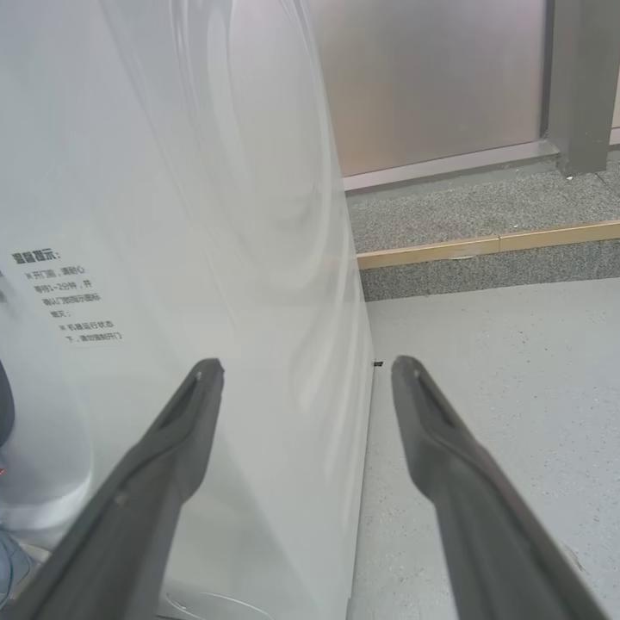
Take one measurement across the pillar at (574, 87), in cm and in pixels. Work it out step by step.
Actual size ≈ 13.4 cm
Opposite edges: (550, 86), (616, 89)
Size in pixels = sqrt((616 - 550)^2 + (89 - 86)^2) = 66 px
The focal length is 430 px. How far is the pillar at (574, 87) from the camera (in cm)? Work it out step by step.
Depth = focal length * actual size / size in pixels = 430 * 13.4 / 66 = 87.3 cm
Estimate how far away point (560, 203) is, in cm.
86.0
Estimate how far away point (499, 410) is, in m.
0.639
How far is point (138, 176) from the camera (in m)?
0.176
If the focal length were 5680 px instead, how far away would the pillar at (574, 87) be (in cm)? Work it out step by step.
Depth = focal length * actual size / size in pixels = 5680 * 13.4 / 66 = 1153.2 cm
